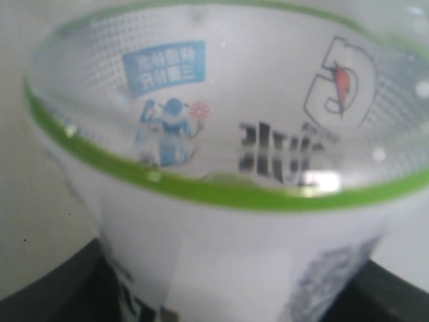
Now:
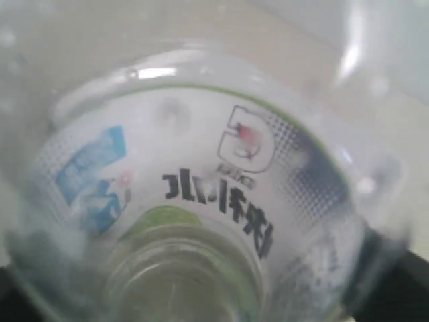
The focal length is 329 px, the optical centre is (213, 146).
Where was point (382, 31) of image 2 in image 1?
out of view
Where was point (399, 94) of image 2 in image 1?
out of view
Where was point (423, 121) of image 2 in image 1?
out of view
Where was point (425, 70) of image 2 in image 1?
out of view
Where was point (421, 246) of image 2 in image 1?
out of view
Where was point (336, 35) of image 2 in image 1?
out of view
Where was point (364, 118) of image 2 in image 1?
out of view
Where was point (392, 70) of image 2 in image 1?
out of view
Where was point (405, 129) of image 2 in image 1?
out of view
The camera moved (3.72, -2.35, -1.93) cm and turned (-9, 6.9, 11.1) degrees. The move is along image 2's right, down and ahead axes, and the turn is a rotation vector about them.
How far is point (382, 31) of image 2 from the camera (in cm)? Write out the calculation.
In image 1: out of view, so can't triangulate
Depth by eye ~ 35.0 cm
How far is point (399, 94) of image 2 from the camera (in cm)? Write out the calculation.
In image 1: out of view, so can't triangulate
Depth by eye ~ 35.1 cm
